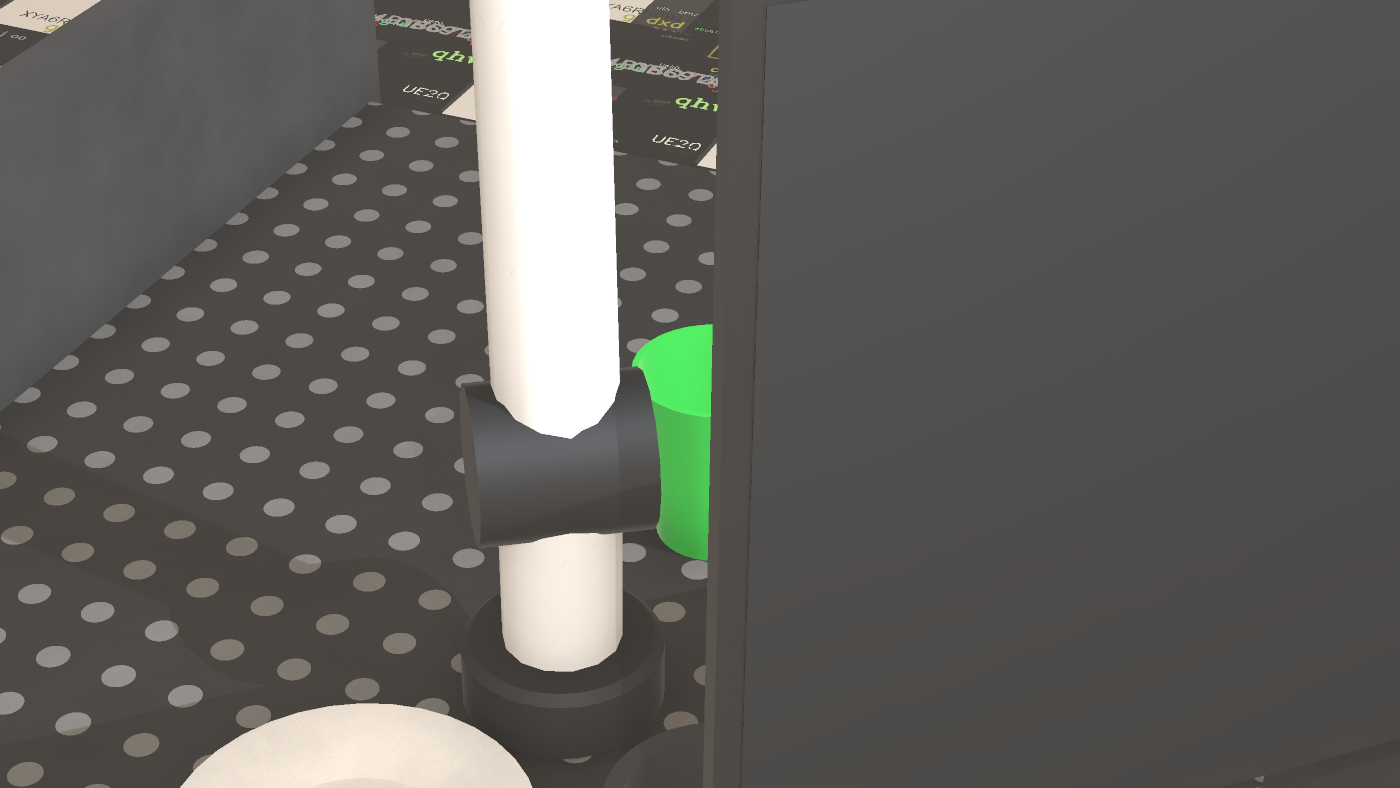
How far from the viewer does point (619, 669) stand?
3.134 ft

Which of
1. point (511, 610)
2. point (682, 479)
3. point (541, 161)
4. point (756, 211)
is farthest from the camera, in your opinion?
point (682, 479)

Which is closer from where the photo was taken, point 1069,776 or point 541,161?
point 1069,776

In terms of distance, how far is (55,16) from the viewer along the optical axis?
11.952ft

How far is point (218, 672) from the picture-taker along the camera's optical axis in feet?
3.293

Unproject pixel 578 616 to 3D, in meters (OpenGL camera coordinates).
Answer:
(-0.049, -0.089, -0.940)

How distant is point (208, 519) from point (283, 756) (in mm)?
186

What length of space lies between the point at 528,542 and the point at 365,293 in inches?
15.15

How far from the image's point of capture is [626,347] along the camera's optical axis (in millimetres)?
1227

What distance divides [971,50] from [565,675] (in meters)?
0.430

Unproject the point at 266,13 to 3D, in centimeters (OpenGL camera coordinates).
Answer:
(-24.5, 21.5, -132.3)

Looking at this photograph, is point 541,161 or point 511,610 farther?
point 511,610

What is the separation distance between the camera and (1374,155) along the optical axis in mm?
661

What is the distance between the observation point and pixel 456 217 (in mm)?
1341

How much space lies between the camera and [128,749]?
0.962 metres

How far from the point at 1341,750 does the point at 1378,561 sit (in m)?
0.082

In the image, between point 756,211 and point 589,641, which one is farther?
point 589,641

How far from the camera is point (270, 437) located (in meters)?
1.153

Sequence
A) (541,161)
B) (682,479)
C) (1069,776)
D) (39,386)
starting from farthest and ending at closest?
(39,386)
(682,479)
(541,161)
(1069,776)

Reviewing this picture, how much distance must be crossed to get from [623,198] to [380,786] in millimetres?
509

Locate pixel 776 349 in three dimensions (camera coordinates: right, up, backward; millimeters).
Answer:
(20, 12, -620)

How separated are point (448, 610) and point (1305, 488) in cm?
44.1

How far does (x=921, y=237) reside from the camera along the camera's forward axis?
618 millimetres
